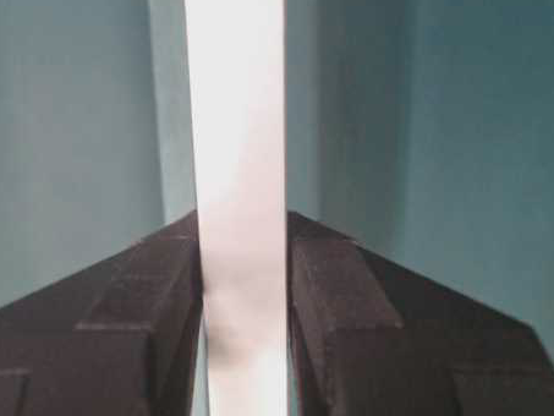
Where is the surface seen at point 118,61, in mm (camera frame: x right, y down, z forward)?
(-51, -47, 254)

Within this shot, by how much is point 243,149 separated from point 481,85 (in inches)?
6.15

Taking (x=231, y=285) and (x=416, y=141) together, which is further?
(x=416, y=141)

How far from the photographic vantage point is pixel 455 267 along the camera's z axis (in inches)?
11.42

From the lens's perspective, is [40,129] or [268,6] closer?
[268,6]

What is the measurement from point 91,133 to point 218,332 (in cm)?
14.4

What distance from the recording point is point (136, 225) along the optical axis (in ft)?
0.916

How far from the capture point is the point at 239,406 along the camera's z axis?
0.143 meters

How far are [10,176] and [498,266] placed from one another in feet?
0.574

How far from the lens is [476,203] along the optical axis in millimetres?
279

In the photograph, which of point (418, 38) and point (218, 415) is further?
point (418, 38)

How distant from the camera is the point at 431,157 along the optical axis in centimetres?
27.1

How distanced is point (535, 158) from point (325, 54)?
0.262ft

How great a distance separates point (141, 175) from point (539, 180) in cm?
13.6

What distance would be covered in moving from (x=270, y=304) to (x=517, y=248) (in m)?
0.175

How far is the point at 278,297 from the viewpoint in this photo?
5.27 inches

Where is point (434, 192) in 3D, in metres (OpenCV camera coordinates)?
(0.054, -0.005, 0.276)

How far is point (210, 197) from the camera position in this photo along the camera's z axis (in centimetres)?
12.7

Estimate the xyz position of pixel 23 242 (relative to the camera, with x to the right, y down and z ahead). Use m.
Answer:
(-0.090, 0.012, 0.279)

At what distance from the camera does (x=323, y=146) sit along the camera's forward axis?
268 mm

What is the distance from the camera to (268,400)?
0.467ft
